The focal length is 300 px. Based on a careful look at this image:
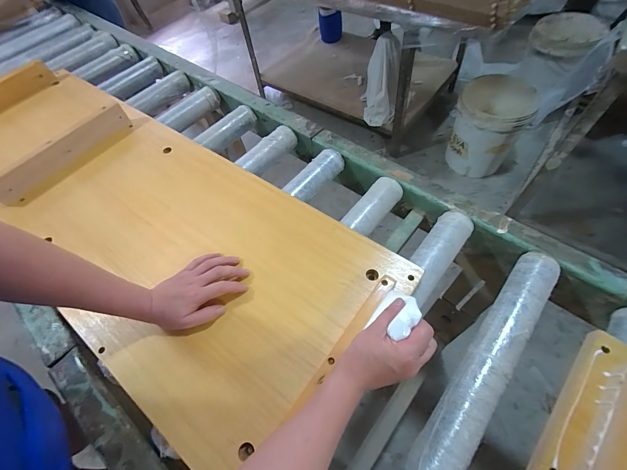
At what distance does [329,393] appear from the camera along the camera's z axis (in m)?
0.33

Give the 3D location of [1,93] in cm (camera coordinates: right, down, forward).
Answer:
(-82.2, -37.2, 79.9)

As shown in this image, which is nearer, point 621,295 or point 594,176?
point 621,295

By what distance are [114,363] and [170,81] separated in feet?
2.64

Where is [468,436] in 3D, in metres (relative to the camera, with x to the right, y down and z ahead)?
(0.197, 0.256, 0.386)

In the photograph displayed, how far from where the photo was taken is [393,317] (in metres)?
0.37

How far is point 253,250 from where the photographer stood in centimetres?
52.7

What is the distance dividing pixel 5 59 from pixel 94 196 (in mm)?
897

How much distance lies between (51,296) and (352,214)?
461 mm

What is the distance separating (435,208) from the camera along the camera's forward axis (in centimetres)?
61.0

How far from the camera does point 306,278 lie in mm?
493

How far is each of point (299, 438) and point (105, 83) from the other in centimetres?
111.1

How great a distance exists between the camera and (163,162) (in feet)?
2.21

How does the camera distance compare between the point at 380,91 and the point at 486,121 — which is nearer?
the point at 486,121

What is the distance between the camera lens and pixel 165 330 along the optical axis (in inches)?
18.01

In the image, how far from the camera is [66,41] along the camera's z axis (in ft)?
3.59

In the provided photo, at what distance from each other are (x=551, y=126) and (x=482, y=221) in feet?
5.10

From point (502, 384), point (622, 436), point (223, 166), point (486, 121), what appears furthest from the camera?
point (486, 121)

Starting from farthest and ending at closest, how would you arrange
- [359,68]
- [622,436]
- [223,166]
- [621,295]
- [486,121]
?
[359,68]
[486,121]
[223,166]
[621,295]
[622,436]

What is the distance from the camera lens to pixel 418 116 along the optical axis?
1661 mm

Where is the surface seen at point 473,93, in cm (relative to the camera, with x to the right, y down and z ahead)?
(75.6, -67.1, 144.0)

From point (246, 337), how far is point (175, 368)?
0.11 metres

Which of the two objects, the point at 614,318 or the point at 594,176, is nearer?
the point at 614,318
